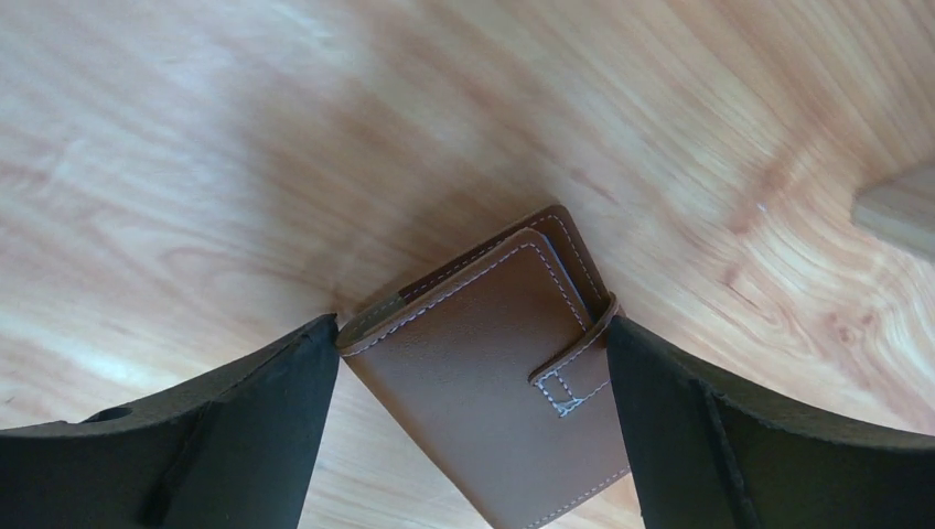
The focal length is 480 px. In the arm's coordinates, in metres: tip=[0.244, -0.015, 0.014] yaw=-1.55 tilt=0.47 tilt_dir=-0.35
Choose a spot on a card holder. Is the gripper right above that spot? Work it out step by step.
Card holder: at (496, 386)
Going straight down, the gripper lands at: (471, 325)
Offset right in the picture ~ 0.005 m
Offset up in the picture ~ -0.011 m
Picture right, in the arm's axes = (cos(yaw), sin(yaw)) = (cos(-1.55), sin(-1.55)) = (0.021, -1.000)
Picture up, in the arm's axes = (-sin(yaw), cos(yaw)) = (1.000, 0.021)
Move = offset right * picture right + offset up * picture up = 0.005 * (0.021, -1.000) + (-0.011) * (1.000, 0.021) = (-0.011, -0.005) m
New position = tip + move = (0.244, -0.015) + (-0.011, -0.005) = (0.233, -0.020) m
Distance to move = sqrt((-0.011)**2 + (-0.005)**2) = 0.012 m
Lined up (within 0.02 m)? 0.012 < 0.02, so yes
